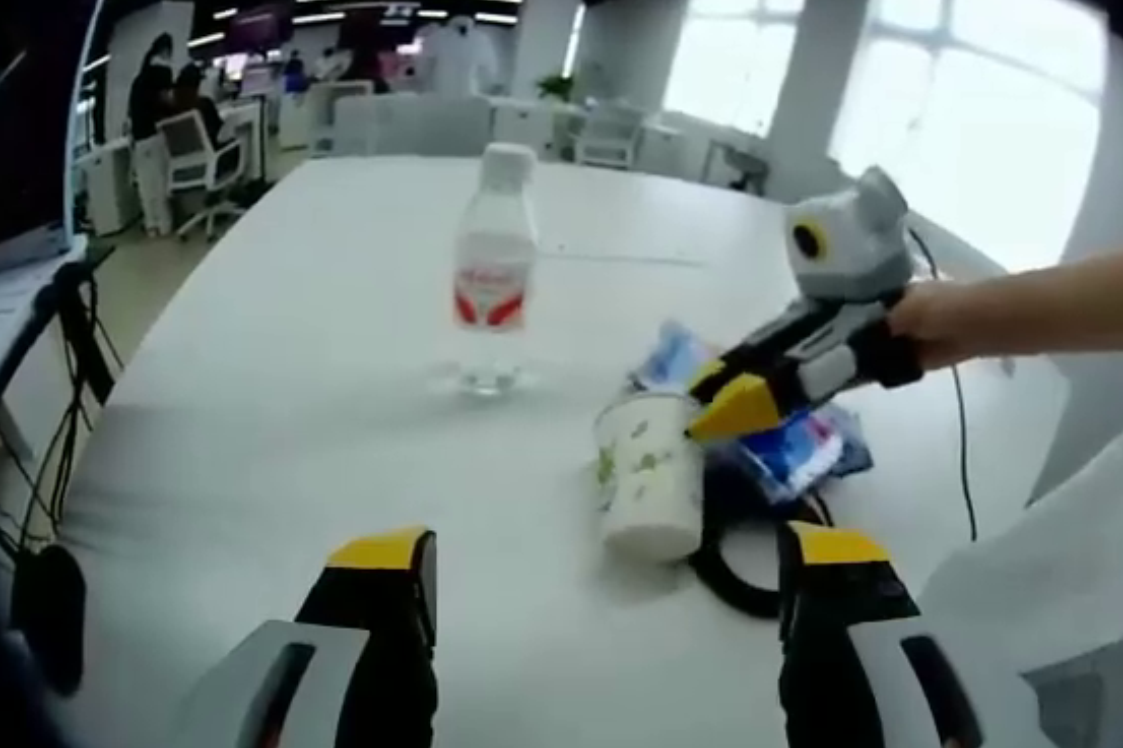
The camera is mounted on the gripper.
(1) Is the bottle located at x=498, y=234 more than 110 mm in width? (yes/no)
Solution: no
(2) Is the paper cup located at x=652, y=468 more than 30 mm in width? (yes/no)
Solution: yes
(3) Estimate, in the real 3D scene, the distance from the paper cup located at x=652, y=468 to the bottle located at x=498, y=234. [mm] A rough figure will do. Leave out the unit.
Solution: 160
